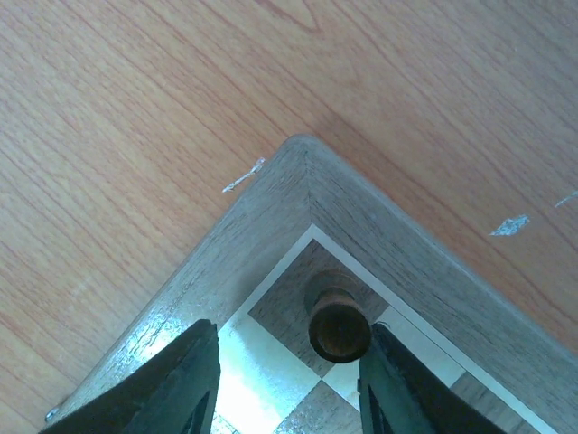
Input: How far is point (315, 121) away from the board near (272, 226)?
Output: They're about 4.6cm apart.
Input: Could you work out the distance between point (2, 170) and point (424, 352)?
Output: Around 16.8cm, point to point.
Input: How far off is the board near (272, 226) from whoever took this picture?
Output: Roughly 10.6cm from the viewpoint.
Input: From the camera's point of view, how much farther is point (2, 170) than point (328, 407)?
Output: Something like 3.2cm.
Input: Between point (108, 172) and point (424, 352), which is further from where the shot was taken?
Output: My answer is point (108, 172).
